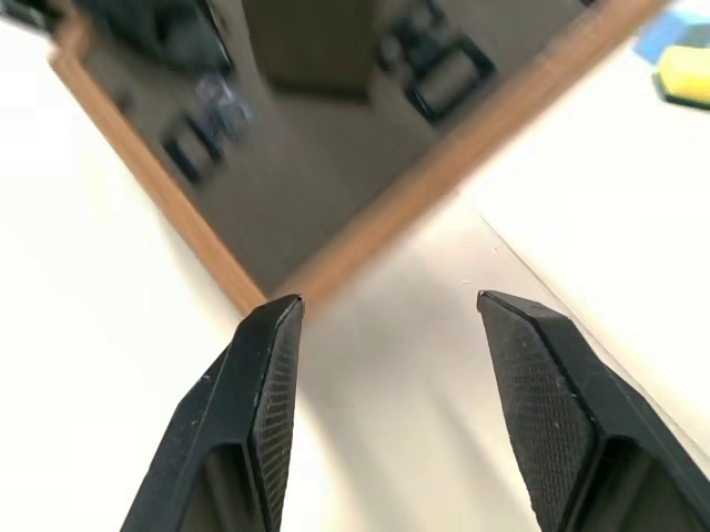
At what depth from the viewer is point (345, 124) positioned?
0.451 feet

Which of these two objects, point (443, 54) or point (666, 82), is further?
point (666, 82)

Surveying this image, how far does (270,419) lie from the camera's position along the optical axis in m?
0.068

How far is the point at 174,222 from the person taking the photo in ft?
0.514

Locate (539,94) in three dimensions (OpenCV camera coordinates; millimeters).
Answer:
(53, -48, 122)

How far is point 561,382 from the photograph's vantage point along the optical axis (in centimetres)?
6.6

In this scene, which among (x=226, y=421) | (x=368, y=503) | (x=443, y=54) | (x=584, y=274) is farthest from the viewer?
(x=584, y=274)

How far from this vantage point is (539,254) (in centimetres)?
28.1

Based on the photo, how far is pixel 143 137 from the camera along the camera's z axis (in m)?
0.165

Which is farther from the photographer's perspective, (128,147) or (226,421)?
(128,147)

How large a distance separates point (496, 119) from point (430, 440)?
0.474 ft

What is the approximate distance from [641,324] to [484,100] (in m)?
0.205

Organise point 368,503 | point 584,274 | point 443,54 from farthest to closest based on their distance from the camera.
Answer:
point 584,274
point 368,503
point 443,54

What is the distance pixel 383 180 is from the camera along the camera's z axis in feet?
0.438

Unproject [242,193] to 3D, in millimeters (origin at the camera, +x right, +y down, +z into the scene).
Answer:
(-36, -24, 148)

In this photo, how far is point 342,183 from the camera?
0.137 m

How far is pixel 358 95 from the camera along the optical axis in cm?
13.6

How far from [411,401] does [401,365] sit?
1.9 cm

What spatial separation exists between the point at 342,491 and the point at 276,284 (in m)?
0.103

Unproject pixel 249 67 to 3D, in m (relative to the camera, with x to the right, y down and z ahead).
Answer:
(-0.034, -0.066, 0.145)

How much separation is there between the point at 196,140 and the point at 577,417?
0.144m

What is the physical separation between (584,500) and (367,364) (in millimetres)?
160
